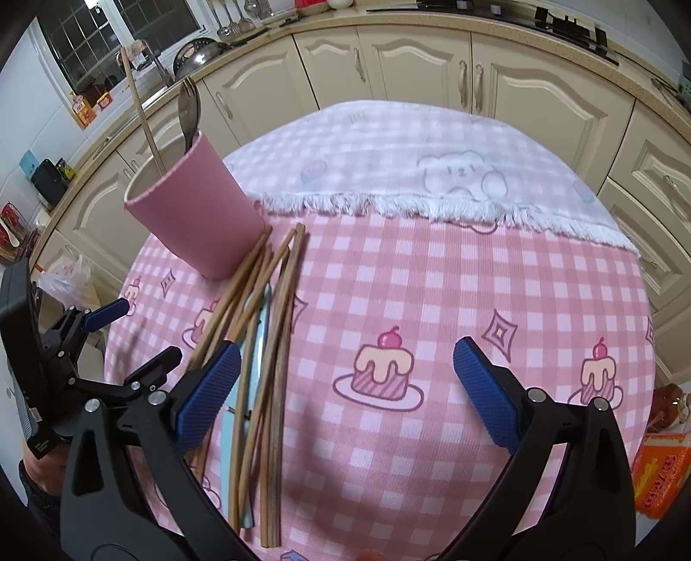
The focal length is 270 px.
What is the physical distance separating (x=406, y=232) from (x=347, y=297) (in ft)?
0.223

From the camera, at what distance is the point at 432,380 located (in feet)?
0.468

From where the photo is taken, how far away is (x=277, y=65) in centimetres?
88.5

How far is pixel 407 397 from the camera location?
14.1cm

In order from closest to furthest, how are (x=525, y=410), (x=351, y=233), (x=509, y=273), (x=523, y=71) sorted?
(x=525, y=410)
(x=509, y=273)
(x=351, y=233)
(x=523, y=71)

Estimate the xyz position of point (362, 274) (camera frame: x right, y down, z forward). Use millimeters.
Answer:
(11, 6, 191)

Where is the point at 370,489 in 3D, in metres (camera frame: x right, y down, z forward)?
(0.013, 0.131, 0.115)

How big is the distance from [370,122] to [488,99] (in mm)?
476

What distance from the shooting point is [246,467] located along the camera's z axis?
12.7 cm

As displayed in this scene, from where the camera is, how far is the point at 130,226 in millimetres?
853

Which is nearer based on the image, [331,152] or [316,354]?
[316,354]

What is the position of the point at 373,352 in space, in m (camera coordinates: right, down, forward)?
(0.016, 0.054, 0.161)

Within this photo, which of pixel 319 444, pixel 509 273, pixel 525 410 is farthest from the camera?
pixel 509 273

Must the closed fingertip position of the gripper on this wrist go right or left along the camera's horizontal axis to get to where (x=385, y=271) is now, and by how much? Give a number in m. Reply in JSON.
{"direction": "right", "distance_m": 0.025}

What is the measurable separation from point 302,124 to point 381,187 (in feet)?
0.610

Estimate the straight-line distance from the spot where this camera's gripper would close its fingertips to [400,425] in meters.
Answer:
0.064

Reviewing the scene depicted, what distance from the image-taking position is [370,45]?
644 millimetres

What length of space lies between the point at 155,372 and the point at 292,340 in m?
0.107

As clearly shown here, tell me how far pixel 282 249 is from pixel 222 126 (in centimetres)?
102.1

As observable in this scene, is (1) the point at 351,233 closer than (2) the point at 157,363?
No

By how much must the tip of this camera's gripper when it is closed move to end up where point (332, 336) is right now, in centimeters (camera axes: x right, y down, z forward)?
(-1.1, 1.1, 4.3)

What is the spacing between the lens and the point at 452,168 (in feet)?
0.718

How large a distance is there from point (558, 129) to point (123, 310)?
83.1cm

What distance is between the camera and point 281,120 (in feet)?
3.577

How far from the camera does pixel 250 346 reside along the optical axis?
173 millimetres

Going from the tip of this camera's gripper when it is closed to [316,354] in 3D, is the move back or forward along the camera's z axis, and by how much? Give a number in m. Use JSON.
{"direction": "forward", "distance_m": 0.039}
